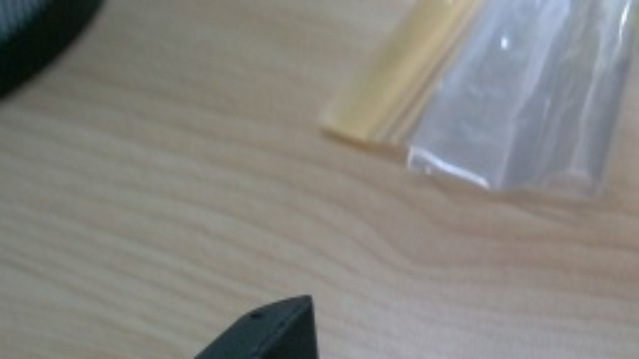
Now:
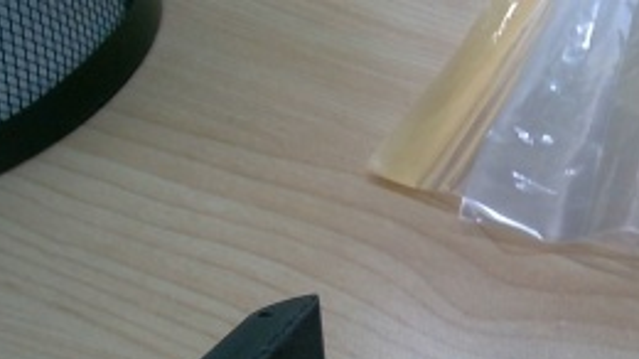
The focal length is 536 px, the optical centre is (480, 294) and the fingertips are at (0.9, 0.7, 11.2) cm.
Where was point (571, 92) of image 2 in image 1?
[522, 48]
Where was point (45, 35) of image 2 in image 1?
out of view
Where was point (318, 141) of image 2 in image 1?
[270, 98]
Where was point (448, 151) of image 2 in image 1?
[399, 105]
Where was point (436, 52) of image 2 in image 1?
[389, 11]
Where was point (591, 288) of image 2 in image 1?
[537, 235]
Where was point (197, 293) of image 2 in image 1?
[148, 246]
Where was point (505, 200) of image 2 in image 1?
[453, 151]
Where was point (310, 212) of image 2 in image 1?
[262, 167]
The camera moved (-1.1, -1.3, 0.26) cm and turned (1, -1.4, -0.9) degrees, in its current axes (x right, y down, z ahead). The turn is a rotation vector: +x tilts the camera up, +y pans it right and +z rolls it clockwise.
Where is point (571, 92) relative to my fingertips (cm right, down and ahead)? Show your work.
Same point in image 1: (522, 48)
Lens distortion: small
Without the rotation = (522, 48) rotated by (-1, 1.4, 0.9) degrees = (539, 59)
Disparity in y = 59 - 92 = -33 px
Pixels from centre = 59 - 294 = -235 px
Depth = (focal length × move down - pixels from centre × move ahead) / disparity = (536 × (-1.3) - (-235) × 0.26) / (-33) = (-696.8 - (-61.1)) / (-33) = -635.7 / (-33) = 19.3 cm
Right of the camera = (x - centre x) × depth / focal length = (571 - 480) × 19.3 / 536 = 3.3 cm
Down from the camera = (y - centre y) × depth / focal length = (92 - 294) × 19.3 / 536 = -7.3 cm
Offset = (right, down, depth) - fingertips = (3.3, -7.3, 19.3) - (0.9, 0.7, 11.2) = (2.4, -8.0, 8.1) cm
Between the fingers? no
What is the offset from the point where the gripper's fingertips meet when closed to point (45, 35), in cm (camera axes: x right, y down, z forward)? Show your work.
Same point in image 1: out of view, so can't triangulate
Estimated depth ≈ 17.9 cm
Right of the camera ≈ -14.7 cm
Down from the camera ≈ -8.7 cm
Offset = (right, down, depth) - fingertips = (-14.7, -8.7, 17.9) - (0.9, 0.7, 11.2) = (-15.6, -9.4, 6.7) cm
Between the fingers? no
